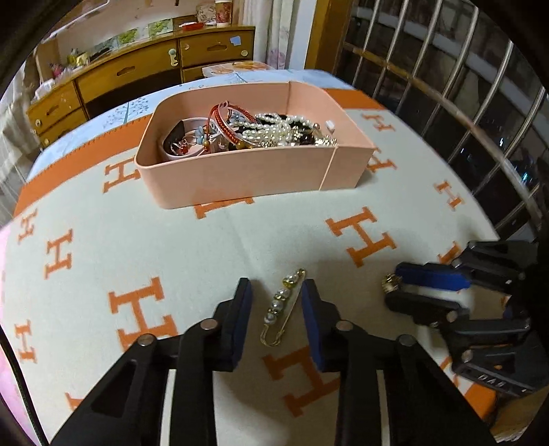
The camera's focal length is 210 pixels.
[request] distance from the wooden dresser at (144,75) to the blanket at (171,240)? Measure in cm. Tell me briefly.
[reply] Approximately 96.3 centimetres.
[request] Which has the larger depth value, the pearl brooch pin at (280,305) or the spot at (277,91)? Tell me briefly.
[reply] The spot at (277,91).
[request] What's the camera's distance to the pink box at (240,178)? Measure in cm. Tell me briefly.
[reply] It's roughly 14.4 centimetres from the lens.
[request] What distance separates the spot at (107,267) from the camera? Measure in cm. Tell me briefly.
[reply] I'd estimate 12.3 centimetres.
